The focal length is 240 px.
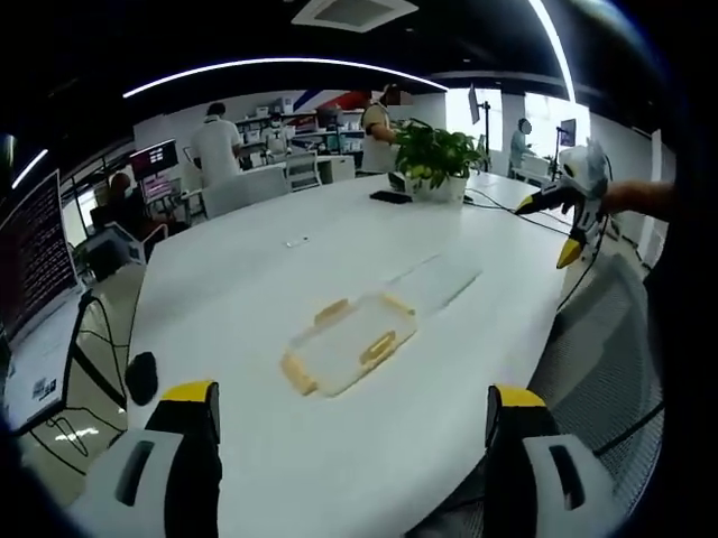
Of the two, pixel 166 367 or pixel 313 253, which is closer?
pixel 166 367

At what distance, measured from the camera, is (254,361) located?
296 mm

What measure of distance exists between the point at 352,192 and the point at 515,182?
4.317 ft

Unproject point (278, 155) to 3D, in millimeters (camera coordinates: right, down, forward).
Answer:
(-1540, -2450, 4153)

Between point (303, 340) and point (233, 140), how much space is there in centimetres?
262.6

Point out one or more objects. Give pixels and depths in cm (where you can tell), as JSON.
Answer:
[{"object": "big white table", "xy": [236, 291], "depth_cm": 43.8}, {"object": "clear container", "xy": [350, 343]}]

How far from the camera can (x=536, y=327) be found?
30.1 centimetres

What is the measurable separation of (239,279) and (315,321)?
0.832 feet

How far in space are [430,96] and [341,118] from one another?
2.987 meters

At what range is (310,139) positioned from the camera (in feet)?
15.676

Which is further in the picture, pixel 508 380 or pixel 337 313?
pixel 337 313

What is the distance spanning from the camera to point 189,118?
359.9 cm

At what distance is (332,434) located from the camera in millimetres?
211

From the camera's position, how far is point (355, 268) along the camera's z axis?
18.99 inches

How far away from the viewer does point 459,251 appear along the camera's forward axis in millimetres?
521

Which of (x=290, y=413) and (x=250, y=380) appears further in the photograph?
(x=250, y=380)

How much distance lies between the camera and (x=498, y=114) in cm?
376.5

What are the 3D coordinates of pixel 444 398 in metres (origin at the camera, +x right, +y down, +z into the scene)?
(0.103, 0.141, 0.236)
